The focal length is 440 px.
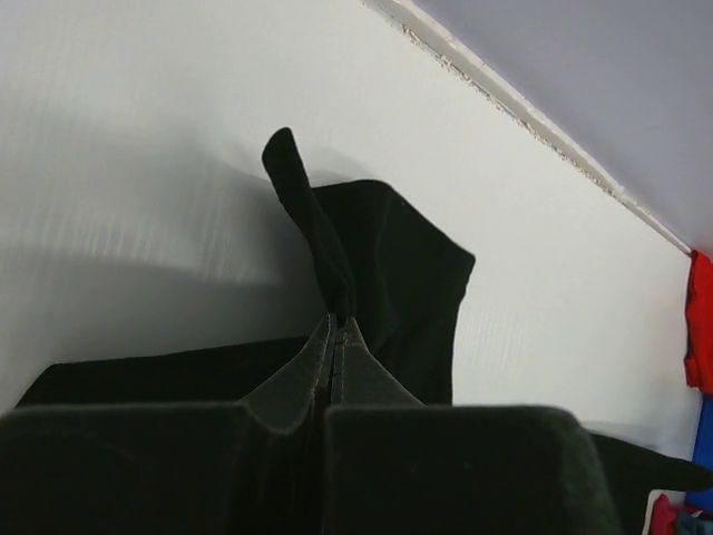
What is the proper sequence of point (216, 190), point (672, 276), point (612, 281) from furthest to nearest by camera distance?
point (672, 276) > point (612, 281) > point (216, 190)

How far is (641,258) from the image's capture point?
17.74 inches

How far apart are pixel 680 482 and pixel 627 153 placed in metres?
0.410

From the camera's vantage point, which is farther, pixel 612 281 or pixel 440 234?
pixel 612 281

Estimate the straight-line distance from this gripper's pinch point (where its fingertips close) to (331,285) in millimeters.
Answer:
30

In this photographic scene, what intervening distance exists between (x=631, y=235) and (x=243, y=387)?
1.342 feet

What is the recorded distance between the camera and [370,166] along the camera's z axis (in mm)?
225

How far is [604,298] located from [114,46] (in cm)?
41.9

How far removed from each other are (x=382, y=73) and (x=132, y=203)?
13.9cm

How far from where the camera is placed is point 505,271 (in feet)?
1.003

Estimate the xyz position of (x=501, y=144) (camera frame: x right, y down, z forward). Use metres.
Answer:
(0.095, -0.086, 0.290)

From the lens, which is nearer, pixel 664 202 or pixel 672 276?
pixel 664 202

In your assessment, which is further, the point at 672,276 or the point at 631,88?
the point at 672,276

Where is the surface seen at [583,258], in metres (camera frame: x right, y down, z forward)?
(0.193, -0.013, 0.374)

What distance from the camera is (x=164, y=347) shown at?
17.2 cm

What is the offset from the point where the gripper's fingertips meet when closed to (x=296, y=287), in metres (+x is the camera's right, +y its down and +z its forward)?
(-0.023, -0.012, 0.056)

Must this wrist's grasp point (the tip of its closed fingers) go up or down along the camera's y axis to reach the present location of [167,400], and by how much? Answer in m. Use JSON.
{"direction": "down", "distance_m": 0.032}

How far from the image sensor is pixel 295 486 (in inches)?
2.21

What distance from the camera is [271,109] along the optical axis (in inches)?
7.44

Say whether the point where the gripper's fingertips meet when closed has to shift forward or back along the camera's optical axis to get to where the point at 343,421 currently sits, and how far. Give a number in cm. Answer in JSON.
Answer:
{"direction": "back", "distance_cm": 11.6}

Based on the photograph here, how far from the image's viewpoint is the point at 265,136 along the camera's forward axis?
18.9 cm

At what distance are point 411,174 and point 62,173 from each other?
0.536 ft

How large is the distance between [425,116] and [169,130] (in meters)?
0.140

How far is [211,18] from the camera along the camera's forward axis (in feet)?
0.559

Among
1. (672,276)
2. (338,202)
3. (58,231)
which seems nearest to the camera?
(58,231)

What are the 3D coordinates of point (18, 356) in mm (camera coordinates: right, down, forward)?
(-113, 28, 143)

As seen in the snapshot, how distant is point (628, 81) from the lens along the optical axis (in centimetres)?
26.6
